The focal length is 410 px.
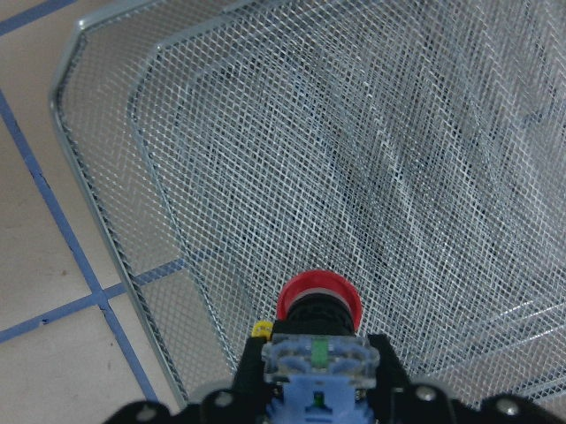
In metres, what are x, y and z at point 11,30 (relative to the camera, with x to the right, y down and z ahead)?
(-0.225, -0.150, 0.335)

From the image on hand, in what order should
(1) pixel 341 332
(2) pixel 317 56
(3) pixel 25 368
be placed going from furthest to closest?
(3) pixel 25 368 → (2) pixel 317 56 → (1) pixel 341 332

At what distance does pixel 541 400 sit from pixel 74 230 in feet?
1.333

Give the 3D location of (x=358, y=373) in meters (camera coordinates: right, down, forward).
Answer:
(0.023, 0.050, 0.127)

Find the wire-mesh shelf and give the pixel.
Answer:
[371, 150]

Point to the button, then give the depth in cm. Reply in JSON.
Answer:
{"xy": [317, 309], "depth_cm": 17.0}

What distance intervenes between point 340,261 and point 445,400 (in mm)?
204

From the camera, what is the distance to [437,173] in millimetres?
311

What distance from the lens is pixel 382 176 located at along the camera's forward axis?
31.1 centimetres

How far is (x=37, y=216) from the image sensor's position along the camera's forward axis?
1.180ft

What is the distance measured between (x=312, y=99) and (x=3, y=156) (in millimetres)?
269

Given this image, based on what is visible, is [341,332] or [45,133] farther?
[45,133]

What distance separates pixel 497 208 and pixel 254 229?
0.605 ft

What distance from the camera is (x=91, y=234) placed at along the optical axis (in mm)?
361

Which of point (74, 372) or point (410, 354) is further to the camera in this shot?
point (74, 372)

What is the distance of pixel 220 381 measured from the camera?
1.248 feet

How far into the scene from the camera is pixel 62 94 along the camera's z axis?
0.695 feet

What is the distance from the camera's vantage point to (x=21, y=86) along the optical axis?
13.47 inches

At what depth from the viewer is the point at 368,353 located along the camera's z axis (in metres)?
0.133
